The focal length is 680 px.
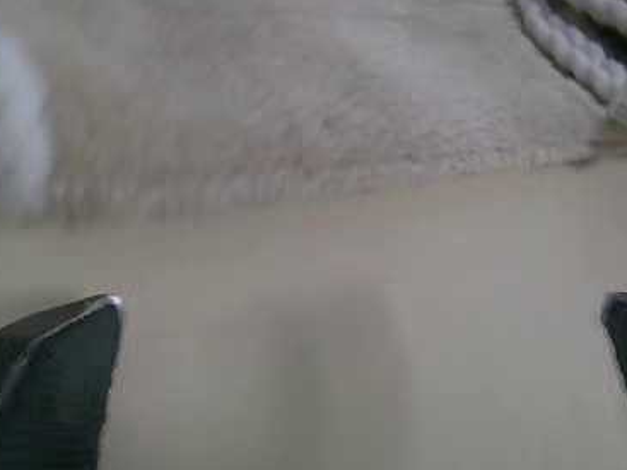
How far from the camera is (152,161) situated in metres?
0.125

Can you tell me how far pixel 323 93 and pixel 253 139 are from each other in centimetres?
2.6

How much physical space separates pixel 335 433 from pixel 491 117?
10.0cm

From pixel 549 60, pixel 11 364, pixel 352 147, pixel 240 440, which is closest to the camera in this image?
pixel 11 364

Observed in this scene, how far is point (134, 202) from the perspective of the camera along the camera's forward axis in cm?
12.1

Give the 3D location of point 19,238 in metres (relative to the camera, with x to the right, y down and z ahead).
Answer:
(-0.048, 0.001, 0.109)

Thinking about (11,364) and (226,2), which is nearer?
(11,364)

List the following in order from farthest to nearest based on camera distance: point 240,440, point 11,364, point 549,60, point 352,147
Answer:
point 549,60, point 352,147, point 240,440, point 11,364

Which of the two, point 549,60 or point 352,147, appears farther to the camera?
point 549,60

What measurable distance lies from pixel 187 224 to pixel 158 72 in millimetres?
34

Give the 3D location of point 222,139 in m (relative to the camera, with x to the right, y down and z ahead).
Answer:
(-0.018, -0.019, 0.137)

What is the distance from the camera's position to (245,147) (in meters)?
0.139

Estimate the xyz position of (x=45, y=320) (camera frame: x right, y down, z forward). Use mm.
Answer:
(-33, 10, 82)

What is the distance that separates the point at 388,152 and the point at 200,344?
66mm

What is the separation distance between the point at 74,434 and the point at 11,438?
1.4cm

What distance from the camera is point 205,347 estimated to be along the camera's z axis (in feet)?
0.378

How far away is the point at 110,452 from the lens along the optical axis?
9.6 centimetres

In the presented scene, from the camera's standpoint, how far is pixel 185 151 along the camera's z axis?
0.428ft

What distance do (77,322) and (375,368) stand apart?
0.206 ft

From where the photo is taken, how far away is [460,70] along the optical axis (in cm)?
18.7

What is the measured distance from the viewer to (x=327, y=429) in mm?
118

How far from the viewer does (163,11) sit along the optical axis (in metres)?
0.147

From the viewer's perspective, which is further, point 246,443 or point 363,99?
point 363,99
